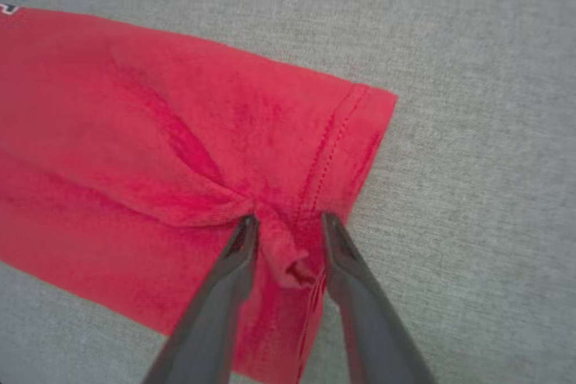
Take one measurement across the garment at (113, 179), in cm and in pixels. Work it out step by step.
Actual span ≈ 14.1 cm
Edge pixels: (74, 293), (164, 32)
Span in pixels = √((164 - 74)² + (293 - 32)²) = 276 px
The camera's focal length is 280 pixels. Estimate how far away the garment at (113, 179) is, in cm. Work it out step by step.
Distance from the camera = focal length · actual span / span in pixels = 280 · 14.1 / 276 = 14.3 cm
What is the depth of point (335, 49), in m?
0.12
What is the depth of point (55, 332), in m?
0.14
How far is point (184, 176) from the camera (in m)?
0.12
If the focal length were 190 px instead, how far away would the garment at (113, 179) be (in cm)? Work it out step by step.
Distance from the camera = focal length · actual span / span in pixels = 190 · 14.1 / 276 = 9.7 cm
